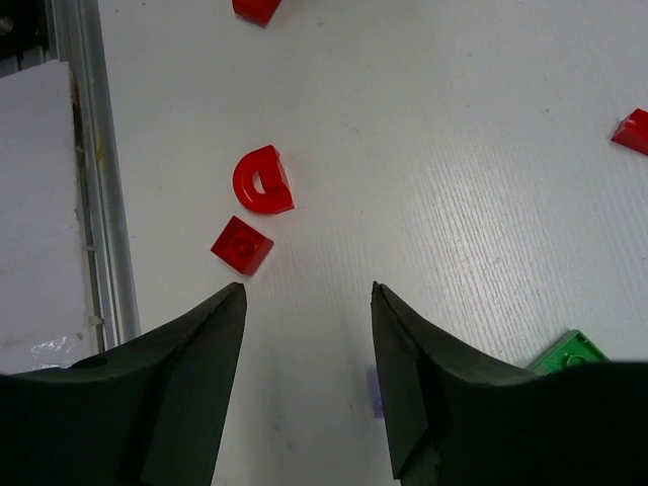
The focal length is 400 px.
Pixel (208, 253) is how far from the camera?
Pixel (208, 253) sits about 12.5 in away.
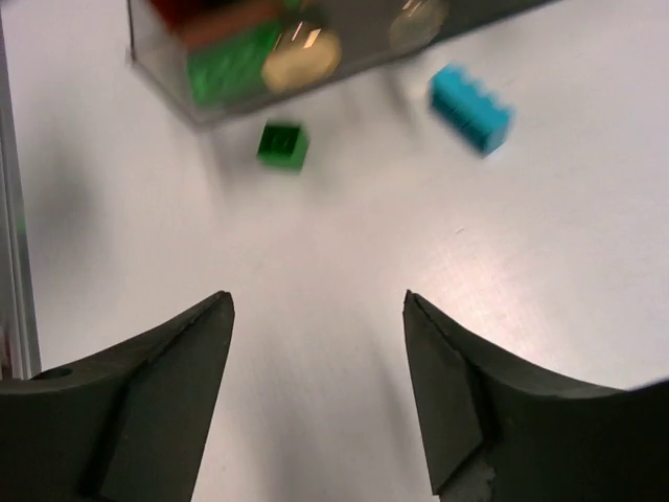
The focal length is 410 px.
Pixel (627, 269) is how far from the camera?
Pixel (627, 269) sits about 10.3 in away.
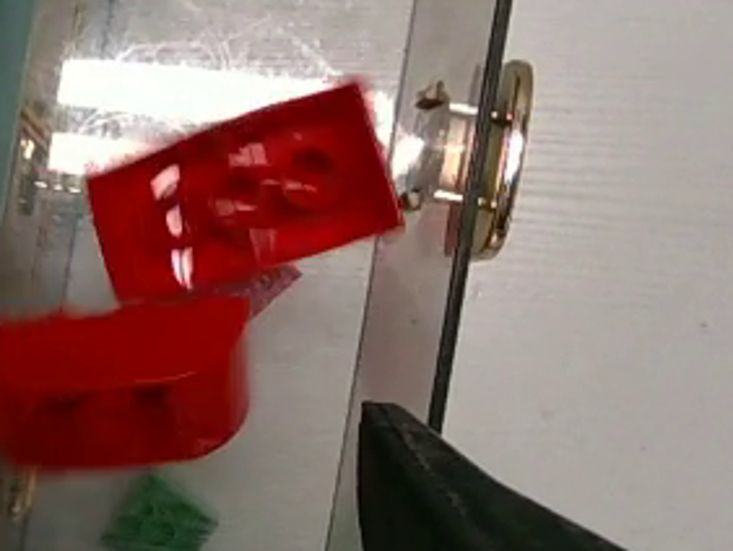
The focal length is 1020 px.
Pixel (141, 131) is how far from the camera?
Pixel (141, 131) sits about 15.3 in away.
